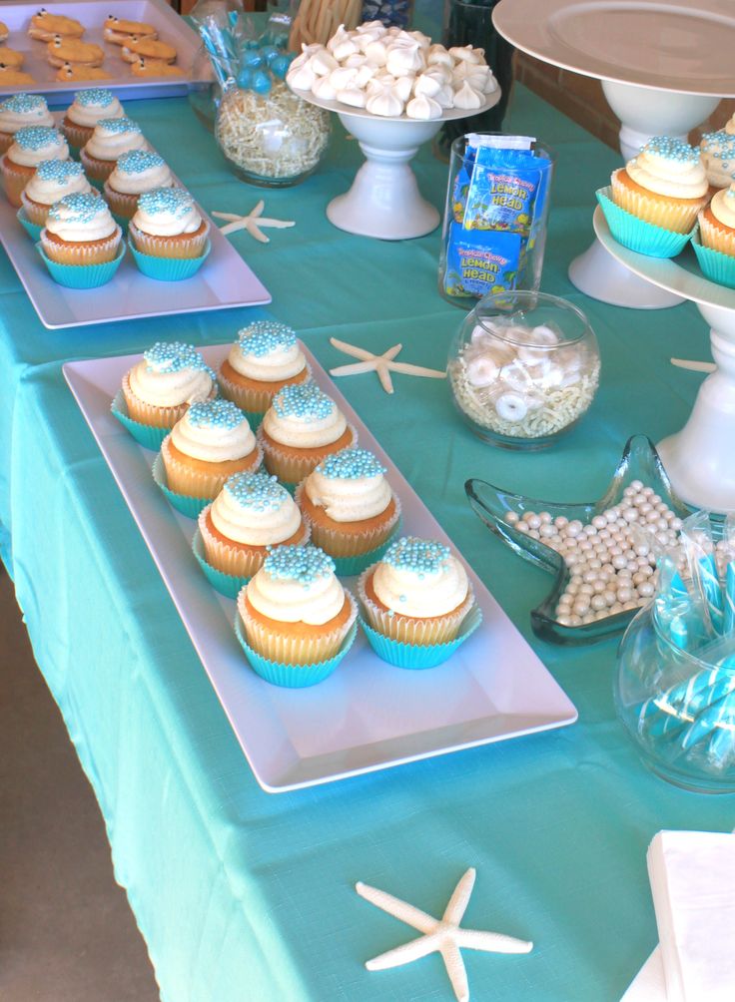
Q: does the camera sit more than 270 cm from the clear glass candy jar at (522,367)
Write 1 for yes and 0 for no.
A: 0
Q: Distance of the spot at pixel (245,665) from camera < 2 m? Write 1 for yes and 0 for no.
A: 1
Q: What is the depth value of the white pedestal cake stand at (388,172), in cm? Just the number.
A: 152.1
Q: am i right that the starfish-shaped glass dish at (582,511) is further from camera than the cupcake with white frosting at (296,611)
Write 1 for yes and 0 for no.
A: 1
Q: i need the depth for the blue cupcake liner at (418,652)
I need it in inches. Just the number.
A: 40.9
